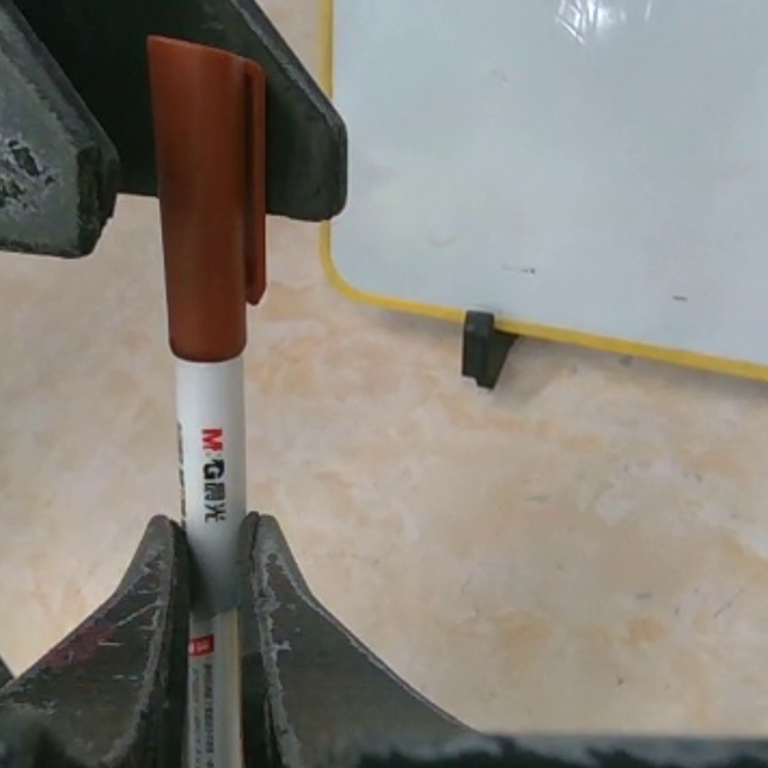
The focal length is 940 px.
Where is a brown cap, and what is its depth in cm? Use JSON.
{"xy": [206, 80], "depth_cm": 11.2}
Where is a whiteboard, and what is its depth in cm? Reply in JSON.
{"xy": [753, 117], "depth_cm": 34.4}
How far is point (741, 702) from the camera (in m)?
0.338
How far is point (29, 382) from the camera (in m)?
0.580
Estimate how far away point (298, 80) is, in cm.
12.1
